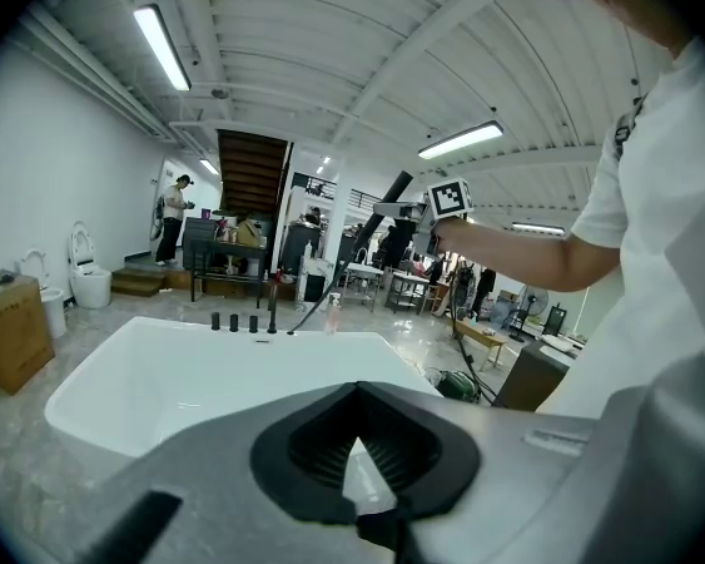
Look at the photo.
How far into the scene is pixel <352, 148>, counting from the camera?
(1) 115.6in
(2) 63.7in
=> (1) 115.6in
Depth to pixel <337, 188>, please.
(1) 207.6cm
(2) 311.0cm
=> (2) 311.0cm
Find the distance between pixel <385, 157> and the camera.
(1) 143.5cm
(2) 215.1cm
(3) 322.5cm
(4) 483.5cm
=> (3) 322.5cm
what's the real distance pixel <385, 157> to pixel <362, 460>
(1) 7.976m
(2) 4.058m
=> (2) 4.058m
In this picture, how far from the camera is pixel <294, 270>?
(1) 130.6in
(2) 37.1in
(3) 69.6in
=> (1) 130.6in
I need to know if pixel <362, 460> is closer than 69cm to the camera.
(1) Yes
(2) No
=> (1) Yes
